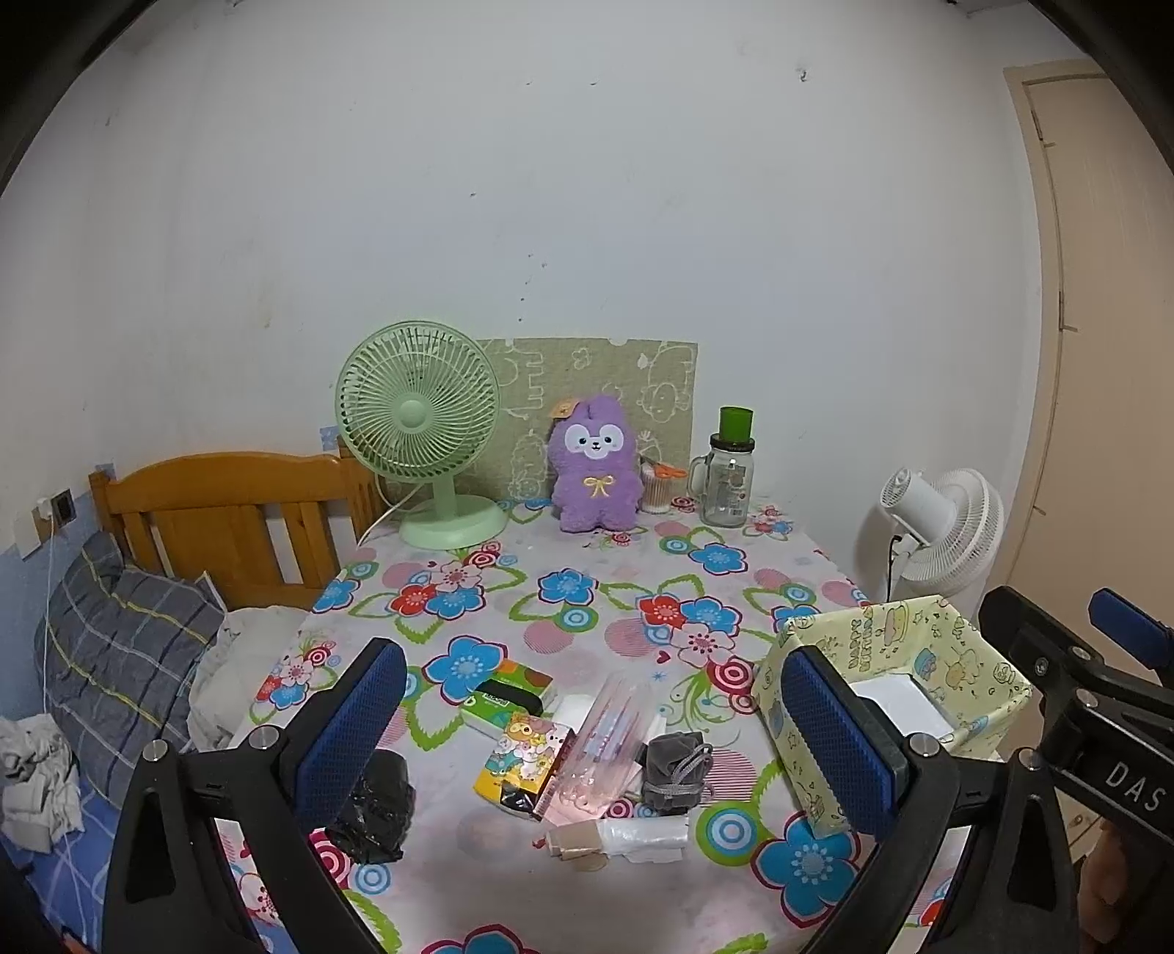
How wide is the purple plush, so I know how far to open the claw? (Unit: cm) Round it. Answer: 13 centimeters
Depth-wise, which is further back, the green desk fan located at (417, 389) or the white floor fan located at (952, 514)? Answer: The white floor fan
